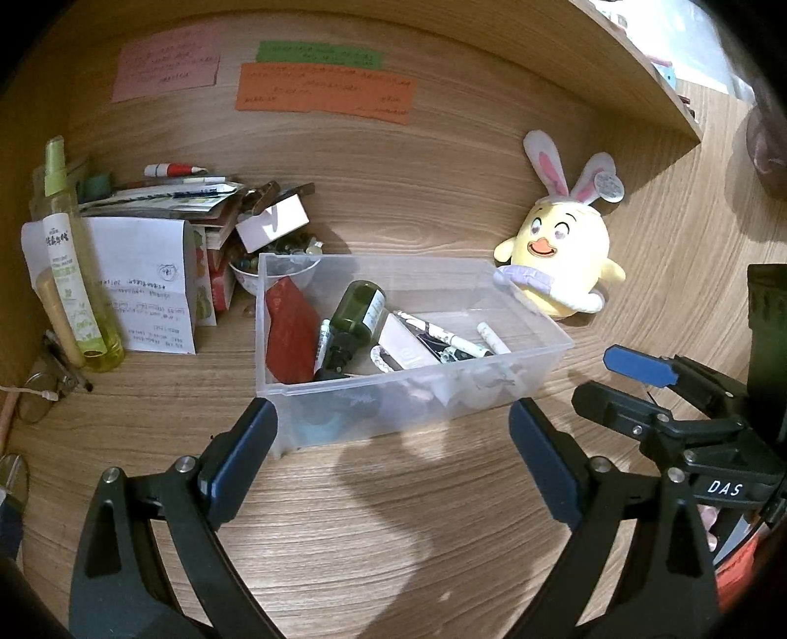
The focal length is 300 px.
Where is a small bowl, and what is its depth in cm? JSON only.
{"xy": [250, 280], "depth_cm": 28.1}
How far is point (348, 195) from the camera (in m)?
0.36
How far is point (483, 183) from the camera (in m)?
0.40
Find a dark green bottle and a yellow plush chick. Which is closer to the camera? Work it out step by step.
Dark green bottle: pixel (359, 311), depth ≈ 26.8 cm
Yellow plush chick: pixel (559, 251), depth ≈ 34.9 cm
Compare the depths: 26.8 < 34.9
Answer: dark green bottle
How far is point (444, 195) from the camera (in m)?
0.40
